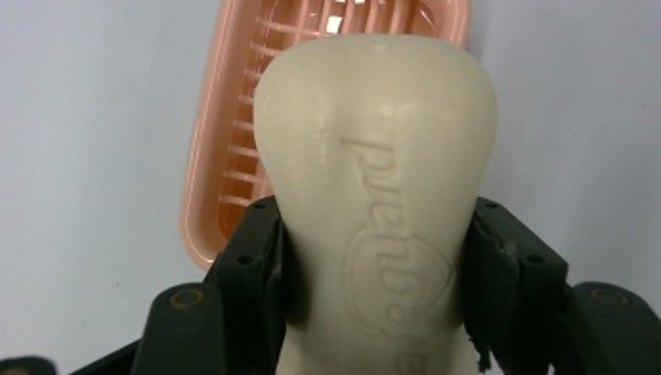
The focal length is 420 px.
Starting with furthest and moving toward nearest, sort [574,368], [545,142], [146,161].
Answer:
[146,161] → [545,142] → [574,368]

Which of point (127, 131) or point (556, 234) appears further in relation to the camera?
point (127, 131)

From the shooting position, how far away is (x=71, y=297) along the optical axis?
0.21 metres

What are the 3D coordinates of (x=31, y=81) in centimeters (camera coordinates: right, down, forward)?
(-14.8, -5.2, 20.8)

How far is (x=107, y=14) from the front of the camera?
0.20m

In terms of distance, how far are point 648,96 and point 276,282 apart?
0.15m

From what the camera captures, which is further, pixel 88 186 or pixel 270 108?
pixel 88 186

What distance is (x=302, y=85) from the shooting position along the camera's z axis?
0.246 feet

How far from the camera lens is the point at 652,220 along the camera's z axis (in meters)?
0.15

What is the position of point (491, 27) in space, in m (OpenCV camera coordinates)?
(0.063, -0.062, 0.161)

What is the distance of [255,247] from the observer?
0.252ft

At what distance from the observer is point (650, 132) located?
0.493ft

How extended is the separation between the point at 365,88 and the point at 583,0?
0.427 feet

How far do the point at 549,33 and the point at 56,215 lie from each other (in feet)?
0.78

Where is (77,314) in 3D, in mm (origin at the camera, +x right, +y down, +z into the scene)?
(-126, 63, 206)

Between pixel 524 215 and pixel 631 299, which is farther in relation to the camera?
pixel 524 215

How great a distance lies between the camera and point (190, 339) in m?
0.06

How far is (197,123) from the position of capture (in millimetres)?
154

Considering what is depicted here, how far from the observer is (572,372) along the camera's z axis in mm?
64

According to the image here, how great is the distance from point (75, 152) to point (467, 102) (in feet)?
0.64

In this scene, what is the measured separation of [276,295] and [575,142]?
13.5 cm

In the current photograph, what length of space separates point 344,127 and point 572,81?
0.12 meters

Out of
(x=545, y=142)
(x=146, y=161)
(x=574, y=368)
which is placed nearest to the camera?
(x=574, y=368)
